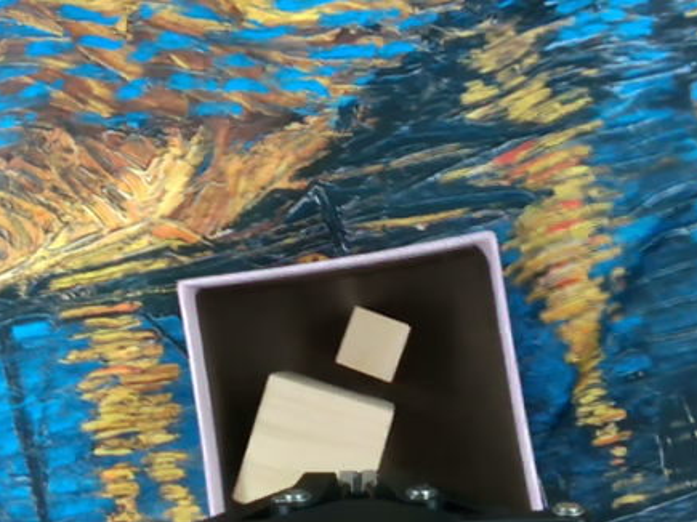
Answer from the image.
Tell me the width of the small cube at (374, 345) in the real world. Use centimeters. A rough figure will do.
3

